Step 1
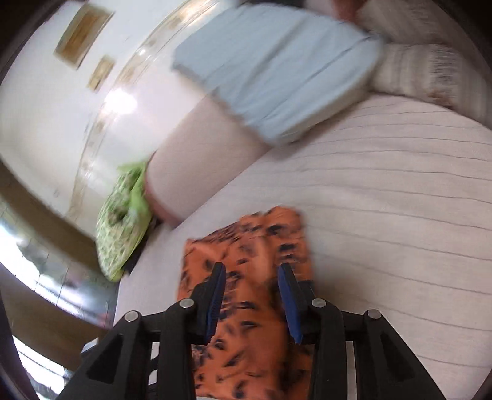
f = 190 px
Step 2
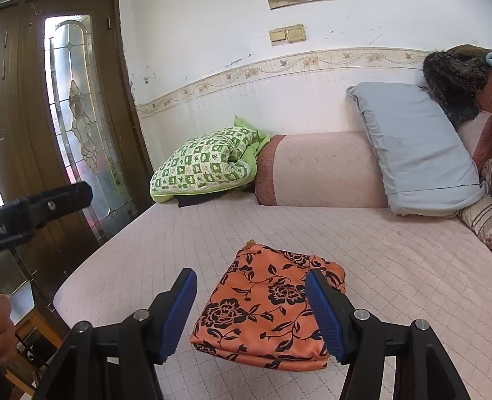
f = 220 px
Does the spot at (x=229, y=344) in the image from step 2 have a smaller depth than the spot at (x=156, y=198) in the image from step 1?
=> Yes.
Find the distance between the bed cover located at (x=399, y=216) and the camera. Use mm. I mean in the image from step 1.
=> 156
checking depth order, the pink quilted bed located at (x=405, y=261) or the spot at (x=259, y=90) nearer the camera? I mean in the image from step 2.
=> pink quilted bed located at (x=405, y=261)
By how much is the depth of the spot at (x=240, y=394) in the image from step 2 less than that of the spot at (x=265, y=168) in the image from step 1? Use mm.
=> 177
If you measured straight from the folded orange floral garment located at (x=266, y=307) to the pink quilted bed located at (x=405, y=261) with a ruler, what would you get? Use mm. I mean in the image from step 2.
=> 337
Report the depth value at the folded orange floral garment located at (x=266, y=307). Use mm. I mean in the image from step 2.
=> 317
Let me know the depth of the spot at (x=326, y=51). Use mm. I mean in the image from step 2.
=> 729
